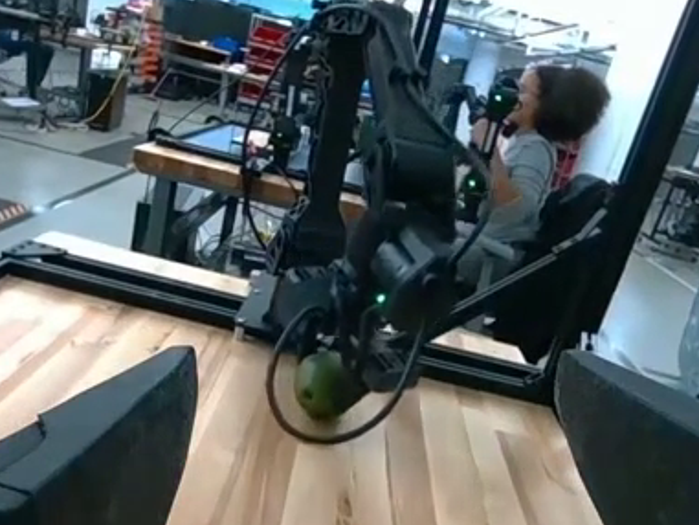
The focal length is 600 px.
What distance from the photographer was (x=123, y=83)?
5.208 meters

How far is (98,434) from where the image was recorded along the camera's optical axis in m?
0.069

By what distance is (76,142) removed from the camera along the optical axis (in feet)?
16.070

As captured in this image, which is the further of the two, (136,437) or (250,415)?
(250,415)

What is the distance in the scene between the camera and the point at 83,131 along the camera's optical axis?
519.8 centimetres

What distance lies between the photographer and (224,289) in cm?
84.1

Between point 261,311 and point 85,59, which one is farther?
point 85,59

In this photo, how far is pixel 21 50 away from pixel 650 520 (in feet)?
19.539

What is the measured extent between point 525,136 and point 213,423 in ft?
5.263

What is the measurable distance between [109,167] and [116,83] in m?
1.120

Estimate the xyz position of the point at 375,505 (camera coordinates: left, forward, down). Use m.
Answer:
(-0.022, 0.510, 0.211)

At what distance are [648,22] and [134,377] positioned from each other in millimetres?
5155

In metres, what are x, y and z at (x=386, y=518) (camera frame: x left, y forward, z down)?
(-0.031, 0.498, 0.217)

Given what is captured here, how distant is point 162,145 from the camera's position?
1.803 meters

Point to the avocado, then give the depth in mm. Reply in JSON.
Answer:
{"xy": [323, 384], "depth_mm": 592}

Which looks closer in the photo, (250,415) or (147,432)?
(147,432)

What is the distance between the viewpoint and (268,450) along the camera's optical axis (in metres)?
0.545

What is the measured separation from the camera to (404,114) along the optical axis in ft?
1.770
